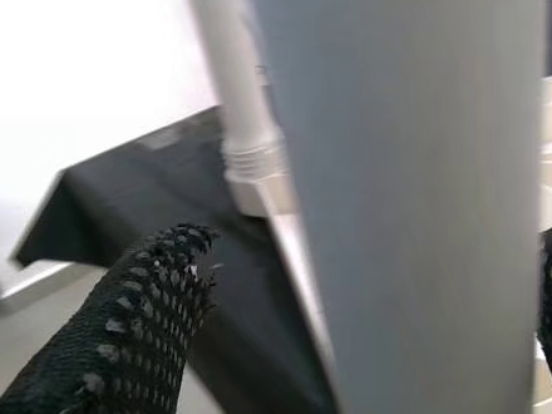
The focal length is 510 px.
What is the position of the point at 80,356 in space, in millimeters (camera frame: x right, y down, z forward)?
(-24, 18, 63)

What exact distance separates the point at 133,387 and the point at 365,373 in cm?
3.3

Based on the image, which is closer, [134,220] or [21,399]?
[21,399]

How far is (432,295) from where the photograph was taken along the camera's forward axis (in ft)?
0.212

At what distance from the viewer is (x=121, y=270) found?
83 millimetres

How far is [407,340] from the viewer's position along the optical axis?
0.225 ft

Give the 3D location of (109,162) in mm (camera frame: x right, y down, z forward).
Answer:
(-228, -61, 725)

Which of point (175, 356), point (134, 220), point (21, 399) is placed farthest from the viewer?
point (134, 220)

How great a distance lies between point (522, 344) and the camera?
72 mm

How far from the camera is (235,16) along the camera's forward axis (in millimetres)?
394

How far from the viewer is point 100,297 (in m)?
0.075

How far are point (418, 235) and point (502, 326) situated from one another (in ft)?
0.067

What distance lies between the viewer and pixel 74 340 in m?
0.066

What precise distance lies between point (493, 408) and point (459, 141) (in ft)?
0.140

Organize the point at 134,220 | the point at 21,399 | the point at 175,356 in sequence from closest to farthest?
the point at 21,399
the point at 175,356
the point at 134,220

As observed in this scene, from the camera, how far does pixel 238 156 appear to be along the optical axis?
1.380 feet

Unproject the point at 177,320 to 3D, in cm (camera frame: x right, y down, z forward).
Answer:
(-1.6, 1.8, 8.3)

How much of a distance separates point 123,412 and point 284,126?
4.2cm

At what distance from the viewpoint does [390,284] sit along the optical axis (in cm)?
6.5

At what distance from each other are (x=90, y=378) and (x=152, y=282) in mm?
21

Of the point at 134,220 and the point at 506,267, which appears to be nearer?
the point at 506,267

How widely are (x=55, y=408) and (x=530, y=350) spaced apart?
0.213 feet
